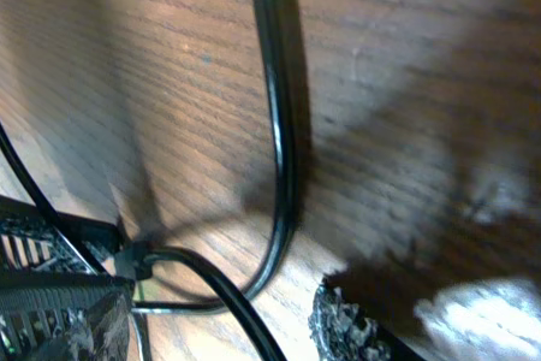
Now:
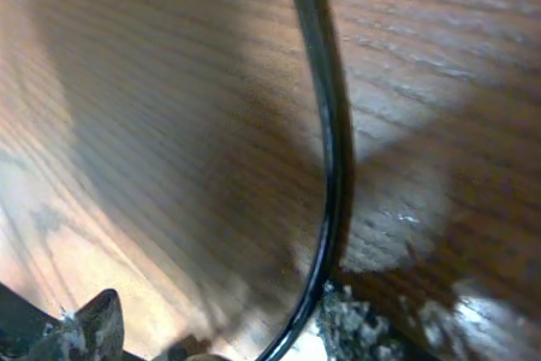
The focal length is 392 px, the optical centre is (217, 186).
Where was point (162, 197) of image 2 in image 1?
[135, 142]
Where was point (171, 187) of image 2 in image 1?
[140, 129]
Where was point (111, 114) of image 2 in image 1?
[79, 68]
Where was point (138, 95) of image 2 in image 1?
[97, 41]
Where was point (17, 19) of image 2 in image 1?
out of view
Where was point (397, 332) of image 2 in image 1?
on the gripper
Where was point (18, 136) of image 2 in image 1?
[12, 111]
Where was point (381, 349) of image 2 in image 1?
on the gripper
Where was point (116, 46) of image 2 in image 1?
out of view
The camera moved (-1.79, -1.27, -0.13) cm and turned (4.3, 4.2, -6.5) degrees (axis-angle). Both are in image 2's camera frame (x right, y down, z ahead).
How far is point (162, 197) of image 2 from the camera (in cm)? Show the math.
Same point in image 1: (135, 142)
Lens distortion: small
With the camera's turn undone = (135, 142) rotated by (-4.3, -4.2, 6.5) degrees = (109, 160)
Disparity in x = 109 − 162 = -53 px
Pixels from centre = 109 − 217 = -108 px
Depth = (focal length × move right − pixels from centre × move ahead) ÷ disparity = (392 × (-1.79) − (-108) × (-0.13)) ÷ (-53) = (-701.68 − 14.04) ÷ (-53) = -715.72 ÷ (-53) = 13.5 cm
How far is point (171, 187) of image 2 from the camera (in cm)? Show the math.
Same point in image 1: (140, 129)
Lens distortion: small
With the camera's turn undone = (140, 129) rotated by (-4.3, -4.2, 6.5) degrees = (116, 148)
Disparity in x = 116 − 171 = -55 px
Pixels from centre = 116 − 217 = -101 px
Depth = (focal length × move right − pixels from centre × move ahead) ÷ disparity = (392 × (-1.79) − (-101) × (-0.13)) ÷ (-55) = (-701.68 − 13.13) ÷ (-55) = -714.81 ÷ (-55) = 13.0 cm
